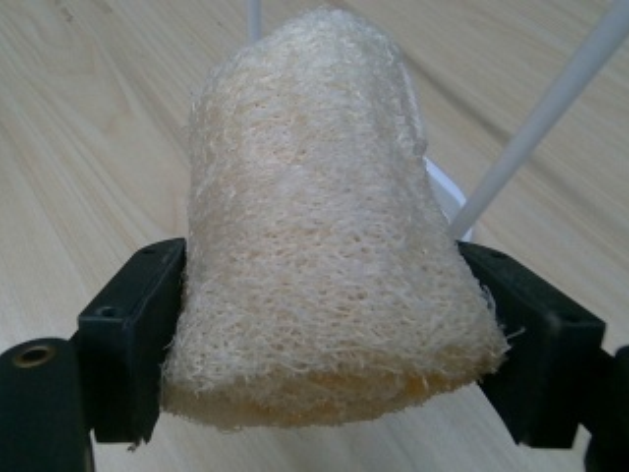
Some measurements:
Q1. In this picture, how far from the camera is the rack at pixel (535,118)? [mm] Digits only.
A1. 127

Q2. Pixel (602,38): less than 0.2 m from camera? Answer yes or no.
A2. yes

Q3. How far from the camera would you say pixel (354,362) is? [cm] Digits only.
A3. 6.3

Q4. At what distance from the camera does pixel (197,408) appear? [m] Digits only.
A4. 0.068

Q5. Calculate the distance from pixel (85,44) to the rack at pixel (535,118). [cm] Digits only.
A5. 27.7

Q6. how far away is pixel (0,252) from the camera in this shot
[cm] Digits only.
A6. 19.7

